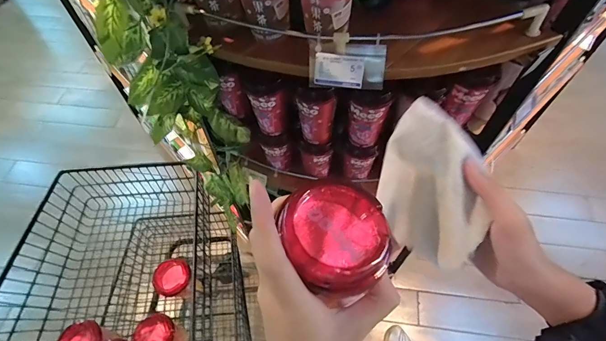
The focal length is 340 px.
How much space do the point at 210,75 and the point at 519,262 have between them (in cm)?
47.5

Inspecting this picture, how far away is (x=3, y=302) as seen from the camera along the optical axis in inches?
28.55

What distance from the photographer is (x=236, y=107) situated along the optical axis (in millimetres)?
674

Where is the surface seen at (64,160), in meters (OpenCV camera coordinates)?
(-1.429, -0.058, 2.074)

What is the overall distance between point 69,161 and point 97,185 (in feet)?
4.60

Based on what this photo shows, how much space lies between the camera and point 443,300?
1.47 meters

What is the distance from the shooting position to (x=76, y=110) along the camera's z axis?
216.0 cm

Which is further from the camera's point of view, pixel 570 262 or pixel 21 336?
pixel 570 262

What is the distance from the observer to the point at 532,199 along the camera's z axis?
5.842 ft

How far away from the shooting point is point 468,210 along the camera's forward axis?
0.32 m

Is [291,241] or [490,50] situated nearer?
[291,241]

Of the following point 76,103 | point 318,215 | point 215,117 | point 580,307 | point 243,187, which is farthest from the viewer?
point 76,103

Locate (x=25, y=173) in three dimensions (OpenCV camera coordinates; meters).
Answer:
(-1.640, 0.020, 2.050)

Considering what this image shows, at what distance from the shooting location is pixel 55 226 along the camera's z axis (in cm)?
86.5

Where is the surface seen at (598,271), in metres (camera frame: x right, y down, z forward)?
(1.325, 0.454, 1.540)

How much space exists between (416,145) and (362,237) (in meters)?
0.15

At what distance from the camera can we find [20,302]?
0.75 m

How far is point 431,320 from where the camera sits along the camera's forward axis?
1.46 metres

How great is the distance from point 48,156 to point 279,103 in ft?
6.86

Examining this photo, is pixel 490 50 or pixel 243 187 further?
pixel 243 187

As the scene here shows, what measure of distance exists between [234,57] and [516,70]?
49.5cm

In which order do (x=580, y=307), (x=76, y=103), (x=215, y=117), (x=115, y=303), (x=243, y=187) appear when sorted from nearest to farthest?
(x=580, y=307) → (x=215, y=117) → (x=243, y=187) → (x=115, y=303) → (x=76, y=103)

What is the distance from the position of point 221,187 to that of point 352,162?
0.33 meters
